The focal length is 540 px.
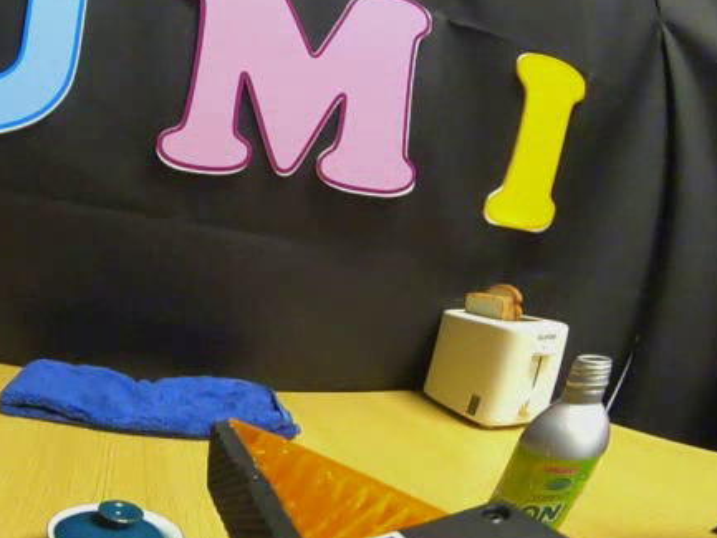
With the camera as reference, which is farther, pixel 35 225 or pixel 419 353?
pixel 419 353

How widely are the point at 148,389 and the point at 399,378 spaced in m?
0.391

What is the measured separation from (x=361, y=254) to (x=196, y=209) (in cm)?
24.0

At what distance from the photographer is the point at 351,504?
10.8 cm

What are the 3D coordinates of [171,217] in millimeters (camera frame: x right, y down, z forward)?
(-226, -70, 609)

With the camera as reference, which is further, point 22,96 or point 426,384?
point 426,384

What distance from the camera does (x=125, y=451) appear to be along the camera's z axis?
0.458 meters

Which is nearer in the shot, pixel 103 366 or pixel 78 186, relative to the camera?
pixel 78 186

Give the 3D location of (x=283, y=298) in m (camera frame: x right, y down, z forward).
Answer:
(-0.098, 0.044, 0.703)

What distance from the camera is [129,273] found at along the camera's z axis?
606 mm

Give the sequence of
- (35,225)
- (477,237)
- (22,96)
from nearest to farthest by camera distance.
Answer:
1. (22,96)
2. (35,225)
3. (477,237)

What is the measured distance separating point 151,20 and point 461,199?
0.518m

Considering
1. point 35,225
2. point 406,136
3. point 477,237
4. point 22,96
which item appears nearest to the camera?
point 22,96

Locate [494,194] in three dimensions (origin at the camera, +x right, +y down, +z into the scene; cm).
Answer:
(22.1, -11.7, 81.6)

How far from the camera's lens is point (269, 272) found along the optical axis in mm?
683

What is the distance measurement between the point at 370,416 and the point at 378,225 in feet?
0.944

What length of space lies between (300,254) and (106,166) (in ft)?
0.919

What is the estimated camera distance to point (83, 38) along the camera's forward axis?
51.0 cm

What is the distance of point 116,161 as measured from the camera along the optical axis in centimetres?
56.1

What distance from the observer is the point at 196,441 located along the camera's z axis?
1.724ft

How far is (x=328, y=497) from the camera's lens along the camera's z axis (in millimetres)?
110

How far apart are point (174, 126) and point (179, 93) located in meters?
0.047

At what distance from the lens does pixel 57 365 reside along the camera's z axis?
585mm
